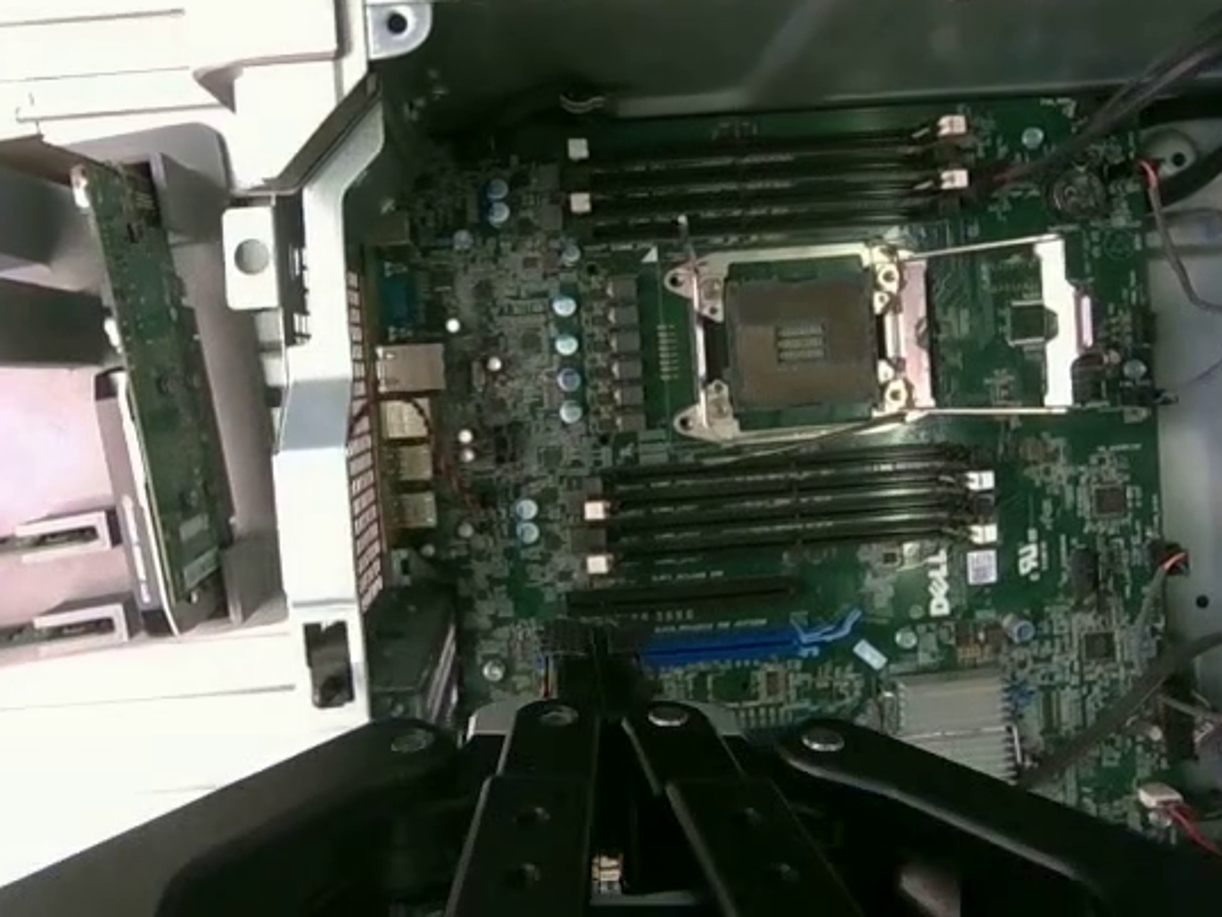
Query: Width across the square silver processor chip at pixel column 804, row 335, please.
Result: about 5.7 centimeters
